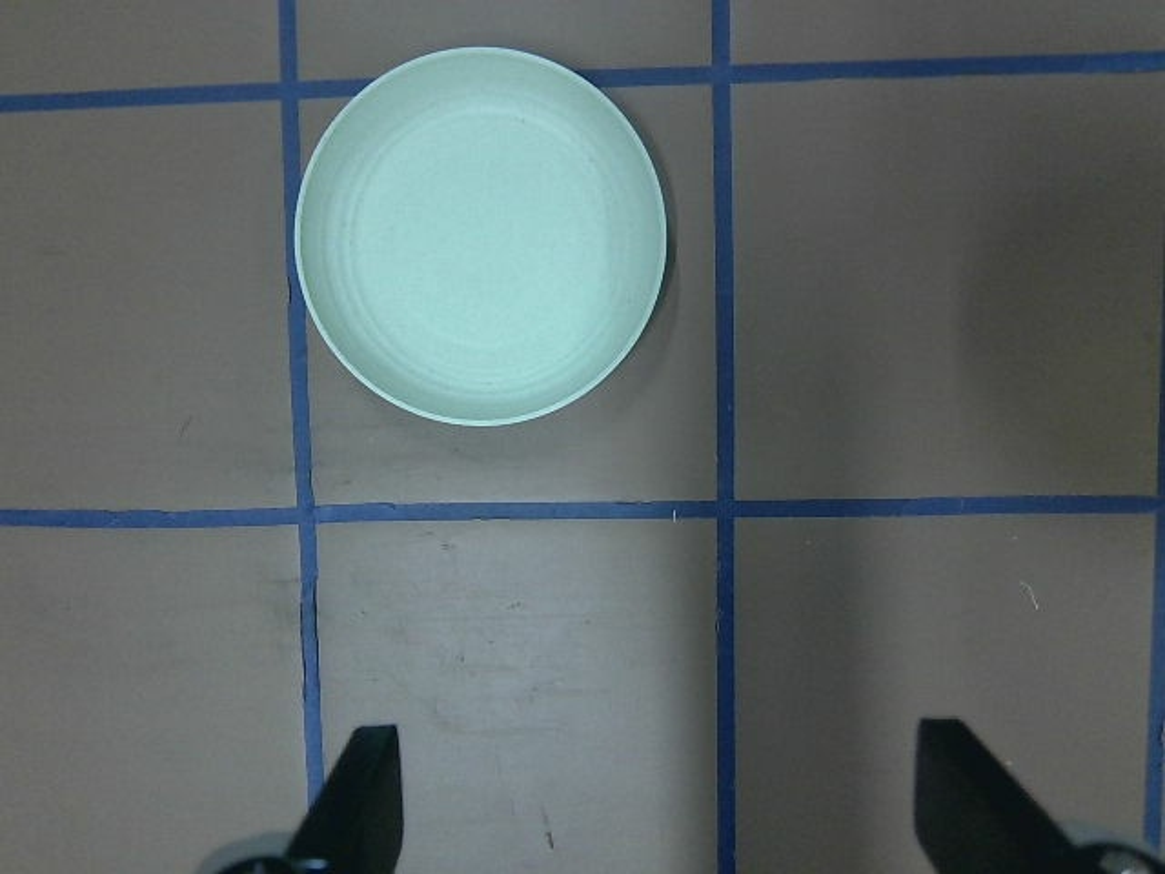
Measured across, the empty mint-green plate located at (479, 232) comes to 20.0 centimetres.
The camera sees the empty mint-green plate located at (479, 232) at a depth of 47.0 centimetres.
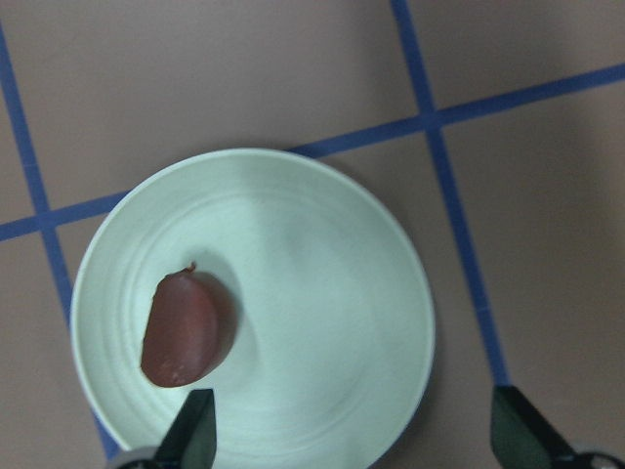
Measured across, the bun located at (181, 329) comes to 4.7 centimetres.
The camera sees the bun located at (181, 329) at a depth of 23.2 centimetres.
